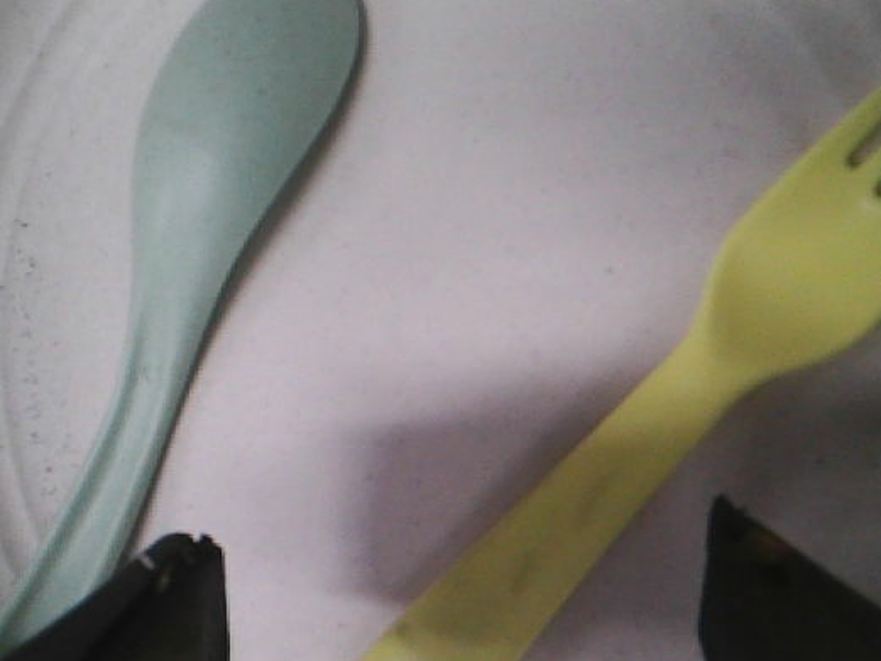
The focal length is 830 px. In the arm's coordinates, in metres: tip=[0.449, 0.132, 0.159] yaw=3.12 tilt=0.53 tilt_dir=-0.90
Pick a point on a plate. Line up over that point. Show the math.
Plate: pixel (489, 254)
Spot straight below the gripper: (514, 554)
Error right in the picture ≈ -0.006 m
Error up in the picture ≈ 0.053 m
Picture right, in the arm's axes = (cos(yaw), sin(yaw)) = (cos(3.12), sin(3.12)) = (-1.000, 0.022)
Picture up, in the arm's axes = (-sin(yaw), cos(yaw)) = (-0.022, -1.000)
Move = error right × picture right + error up × picture up = -0.006 × (-1.000, 0.022) + 0.053 × (-0.022, -1.000) = (0.005, -0.053) m
New position = tip + move = (0.449, 0.132) + (0.005, -0.053) = (0.454, 0.079) m
Length of the move = √(0.005² + (-0.053)²) = 0.053 m
Lined up already (within 0.02 m)? 0.053 ≥ 0.02, so no
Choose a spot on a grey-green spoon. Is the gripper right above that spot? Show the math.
Grey-green spoon: pixel (252, 80)
Spot straight below the gripper: (514, 554)
Error right in the picture ≈ -0.045 m
Error up in the picture ≈ 0.085 m
Picture right, in the arm's axes = (cos(yaw), sin(yaw)) = (cos(3.12), sin(3.12)) = (-1.000, 0.022)
Picture up, in the arm's axes = (-sin(yaw), cos(yaw)) = (-0.022, -1.000)
Move = error right × picture right + error up × picture up = -0.045 × (-1.000, 0.022) + 0.085 × (-0.022, -1.000) = (0.043, -0.086) m
New position = tip + move = (0.449, 0.132) + (0.043, -0.086) = (0.492, 0.046) m
Length of the move = √(0.043² + (-0.086)²) = 0.096 m
Lined up (within 0.02 m)? 0.096 ≥ 0.02, so no
